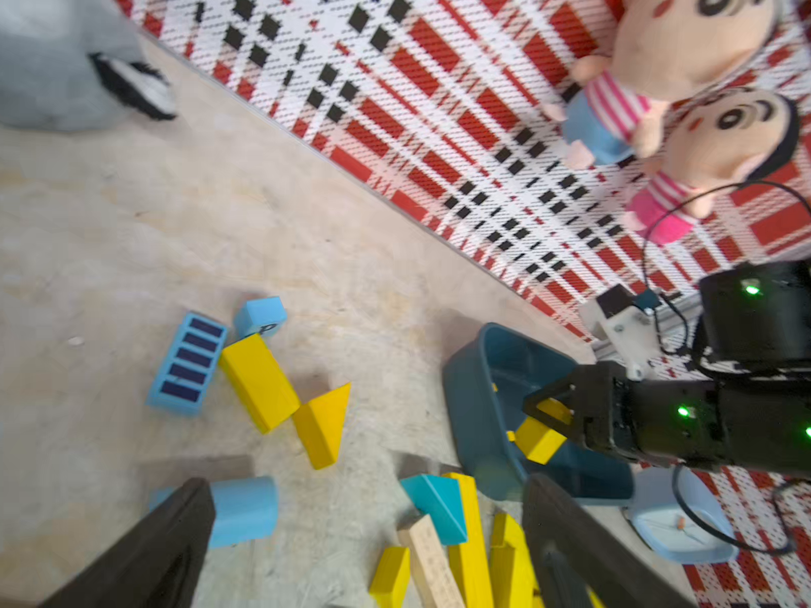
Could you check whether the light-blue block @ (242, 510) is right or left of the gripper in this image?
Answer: left
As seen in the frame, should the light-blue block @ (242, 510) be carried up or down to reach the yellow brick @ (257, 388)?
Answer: up
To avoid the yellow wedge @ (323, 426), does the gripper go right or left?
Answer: right
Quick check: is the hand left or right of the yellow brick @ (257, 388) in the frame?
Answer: right
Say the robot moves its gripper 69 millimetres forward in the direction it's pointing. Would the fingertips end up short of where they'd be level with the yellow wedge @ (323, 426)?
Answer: yes
